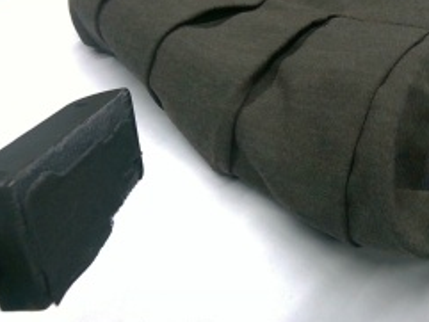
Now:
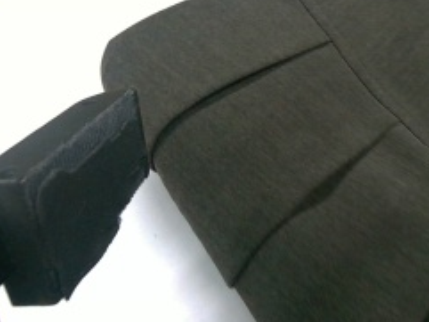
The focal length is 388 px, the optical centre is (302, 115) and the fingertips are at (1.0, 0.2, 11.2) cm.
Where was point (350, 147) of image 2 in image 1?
[235, 2]
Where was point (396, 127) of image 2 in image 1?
out of view
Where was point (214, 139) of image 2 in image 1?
out of view
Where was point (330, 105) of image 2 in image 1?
out of view
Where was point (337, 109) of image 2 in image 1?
out of view
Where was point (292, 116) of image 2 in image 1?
out of view
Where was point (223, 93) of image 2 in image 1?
out of view
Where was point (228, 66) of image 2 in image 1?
out of view
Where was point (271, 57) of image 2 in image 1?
out of view
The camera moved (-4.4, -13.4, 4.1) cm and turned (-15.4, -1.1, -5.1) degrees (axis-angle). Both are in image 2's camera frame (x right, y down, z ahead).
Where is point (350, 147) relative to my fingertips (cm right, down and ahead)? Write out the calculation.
Match in image 1: (235, 2)
Lens distortion: small
Without the rotation = (235, 2) rotated by (15.4, 1.1, 5.1) degrees = (251, -130)
Shift in y = -130 − 147 = -277 px
Pixels from centre = -130 − 115 = -245 px
Depth = (focal length × move down − pixels from centre × move ahead) / shift = (388 × (-13.4) − (-245) × 4.1) / (-277) = (-5199.2 − (-1004.5)) / (-277) = -4194.7 / (-277) = 15.1 cm
Right of the camera = (x − centre x) × depth / focal length = (350 − 302) × 15.1 / 388 = 1.9 cm
Down from the camera = (y − centre y) × depth / focal length = (147 − 115) × 15.1 / 388 = 1.2 cm
Offset = (right, down, depth) − fingertips = (1.9, 1.2, 15.1) − (1.0, 0.2, 11.2) = (0.9, 1.0, 3.9) cm
Between the fingers? no
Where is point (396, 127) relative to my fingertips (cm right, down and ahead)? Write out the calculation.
Match in image 1: out of view, so can't triangulate
Depth ≈ 16.1 cm
Right of the camera = (x − centre x) × depth / focal length = (396 − 302) × 16.1 / 388 = 3.9 cm
Down from the camera = (y − centre y) × depth / focal length = (127 − 115) × 16.1 / 388 = 0.5 cm
Offset = (right, down, depth) − fingertips = (3.9, 0.5, 16.1) − (1.0, 0.2, 11.2) = (2.9, 0.3, 4.9) cm
Between the fingers? no
